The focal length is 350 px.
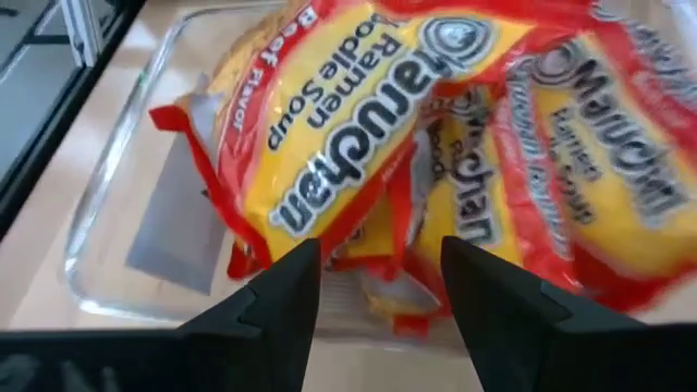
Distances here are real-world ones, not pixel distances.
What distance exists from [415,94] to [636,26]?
10.6 cm

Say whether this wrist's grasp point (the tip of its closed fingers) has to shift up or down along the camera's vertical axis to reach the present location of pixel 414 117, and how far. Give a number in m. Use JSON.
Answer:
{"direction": "up", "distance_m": 0.044}

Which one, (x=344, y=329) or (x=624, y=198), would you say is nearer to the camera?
(x=624, y=198)

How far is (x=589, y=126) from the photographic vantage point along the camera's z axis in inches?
5.76

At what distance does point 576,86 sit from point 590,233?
6.5 centimetres

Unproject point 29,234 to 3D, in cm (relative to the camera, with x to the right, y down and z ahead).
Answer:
(-24.0, 2.9, 26.3)

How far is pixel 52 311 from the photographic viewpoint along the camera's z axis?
9.15 inches

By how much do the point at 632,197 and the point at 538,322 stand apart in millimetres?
95

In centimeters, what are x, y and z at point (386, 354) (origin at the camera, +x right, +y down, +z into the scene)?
(2.1, 8.7, 19.4)

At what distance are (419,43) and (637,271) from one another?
0.109 meters

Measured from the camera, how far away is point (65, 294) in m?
0.237

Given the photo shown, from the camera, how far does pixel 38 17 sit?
0.387 m

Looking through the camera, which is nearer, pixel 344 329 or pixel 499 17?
pixel 499 17

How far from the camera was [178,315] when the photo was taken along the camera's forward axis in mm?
219

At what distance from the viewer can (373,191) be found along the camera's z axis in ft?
0.374

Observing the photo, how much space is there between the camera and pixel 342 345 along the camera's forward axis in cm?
19.9

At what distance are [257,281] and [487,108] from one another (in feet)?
0.385

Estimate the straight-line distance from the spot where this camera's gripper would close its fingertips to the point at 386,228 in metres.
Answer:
0.026

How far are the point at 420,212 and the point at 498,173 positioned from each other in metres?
0.031

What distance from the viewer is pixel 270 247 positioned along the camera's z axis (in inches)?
4.60

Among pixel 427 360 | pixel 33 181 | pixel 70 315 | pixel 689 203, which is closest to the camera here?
pixel 689 203

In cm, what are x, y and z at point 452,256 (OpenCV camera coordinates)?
(2.8, 1.6, 9.5)

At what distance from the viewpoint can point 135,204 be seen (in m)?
0.261

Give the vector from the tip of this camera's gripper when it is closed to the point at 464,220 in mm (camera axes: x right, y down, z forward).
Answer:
(32, -10, 18)

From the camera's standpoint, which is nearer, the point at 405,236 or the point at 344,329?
the point at 405,236

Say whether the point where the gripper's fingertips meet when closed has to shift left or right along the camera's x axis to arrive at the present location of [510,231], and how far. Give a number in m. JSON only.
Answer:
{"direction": "right", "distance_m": 0.043}

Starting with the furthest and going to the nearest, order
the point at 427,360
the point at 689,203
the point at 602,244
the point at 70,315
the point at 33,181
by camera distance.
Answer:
1. the point at 33,181
2. the point at 70,315
3. the point at 427,360
4. the point at 602,244
5. the point at 689,203
